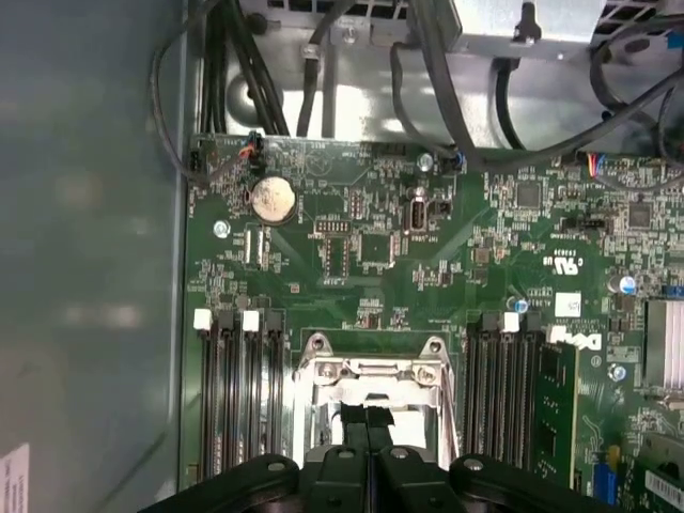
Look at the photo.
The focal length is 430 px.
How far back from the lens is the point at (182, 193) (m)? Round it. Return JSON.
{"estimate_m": 0.19}
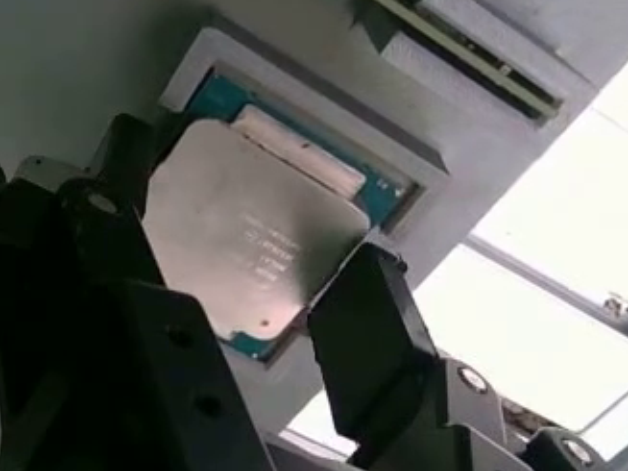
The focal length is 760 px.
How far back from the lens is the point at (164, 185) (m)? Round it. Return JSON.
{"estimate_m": 0.15}
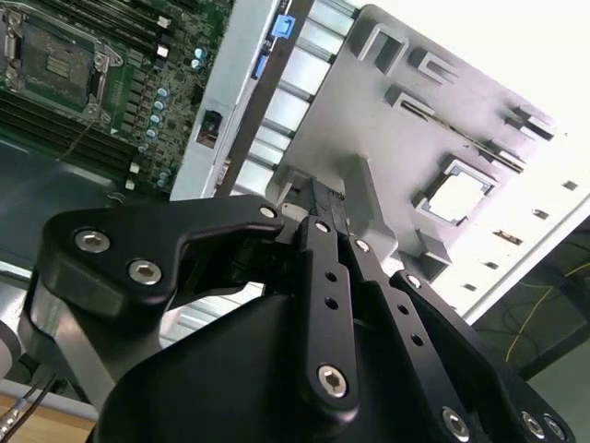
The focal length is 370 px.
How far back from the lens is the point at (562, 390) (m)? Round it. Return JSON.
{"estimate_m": 1.65}
